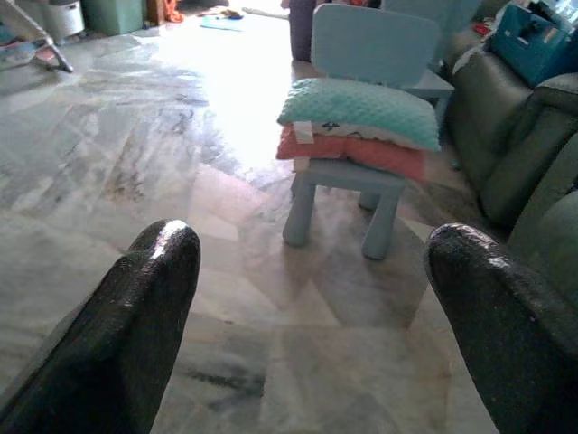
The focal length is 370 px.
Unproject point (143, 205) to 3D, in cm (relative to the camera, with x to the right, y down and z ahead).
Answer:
(-54.0, -3.7, 132.4)

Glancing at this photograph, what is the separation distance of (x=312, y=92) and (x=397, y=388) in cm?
82.7

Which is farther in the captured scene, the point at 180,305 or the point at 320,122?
the point at 320,122

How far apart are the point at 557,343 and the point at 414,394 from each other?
100.5cm

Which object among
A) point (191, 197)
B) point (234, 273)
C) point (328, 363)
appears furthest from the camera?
point (191, 197)

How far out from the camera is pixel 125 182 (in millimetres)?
1414

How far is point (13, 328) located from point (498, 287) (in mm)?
1167

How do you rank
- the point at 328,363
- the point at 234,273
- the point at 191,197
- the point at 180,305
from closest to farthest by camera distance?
the point at 180,305 → the point at 328,363 → the point at 234,273 → the point at 191,197

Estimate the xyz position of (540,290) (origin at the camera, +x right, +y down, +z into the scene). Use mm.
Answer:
(46, 14, 68)

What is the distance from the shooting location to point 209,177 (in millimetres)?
1496

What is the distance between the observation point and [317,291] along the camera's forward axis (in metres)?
1.129

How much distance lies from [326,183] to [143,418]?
103.8 cm

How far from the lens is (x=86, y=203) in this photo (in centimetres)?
129.8

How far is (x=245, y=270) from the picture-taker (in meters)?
1.156

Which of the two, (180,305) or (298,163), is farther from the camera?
(298,163)

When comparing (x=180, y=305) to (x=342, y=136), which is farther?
(x=342, y=136)

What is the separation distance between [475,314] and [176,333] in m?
0.069

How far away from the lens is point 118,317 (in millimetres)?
61

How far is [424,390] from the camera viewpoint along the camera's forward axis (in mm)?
940

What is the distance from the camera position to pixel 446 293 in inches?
3.72

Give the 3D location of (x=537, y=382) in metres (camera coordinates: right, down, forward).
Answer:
(0.043, 0.029, 0.064)

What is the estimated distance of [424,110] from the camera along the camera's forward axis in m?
1.055
